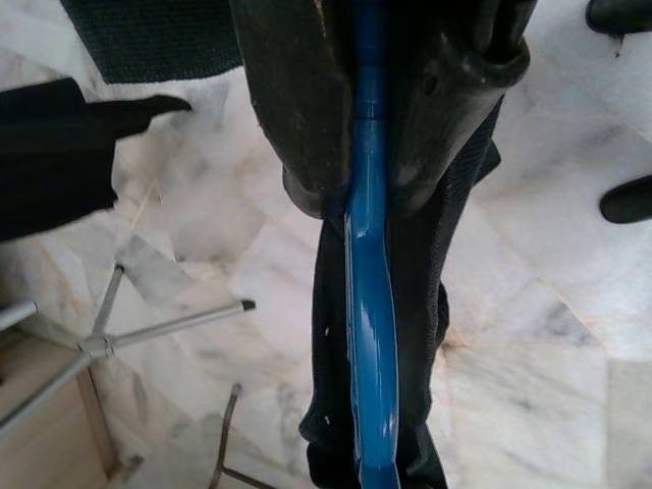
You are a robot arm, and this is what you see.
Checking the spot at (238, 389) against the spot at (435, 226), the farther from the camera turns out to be the spot at (238, 389).
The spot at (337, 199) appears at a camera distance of 3.1 in.
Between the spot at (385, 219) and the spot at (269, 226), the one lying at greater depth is the spot at (269, 226).
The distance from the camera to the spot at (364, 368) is 3.2 in.
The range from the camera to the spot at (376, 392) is 3.2 in.
